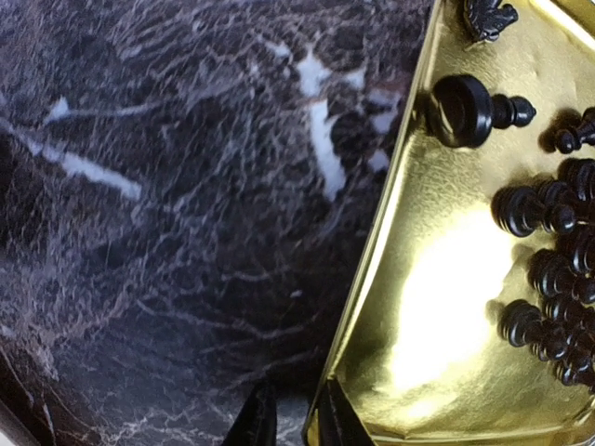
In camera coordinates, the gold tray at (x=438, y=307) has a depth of 8.8 cm.
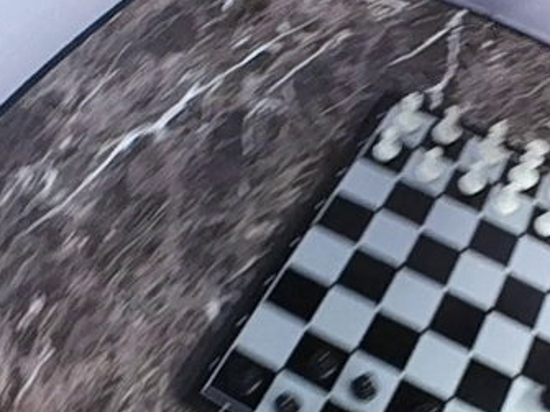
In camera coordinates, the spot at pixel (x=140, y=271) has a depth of 37.7 cm.
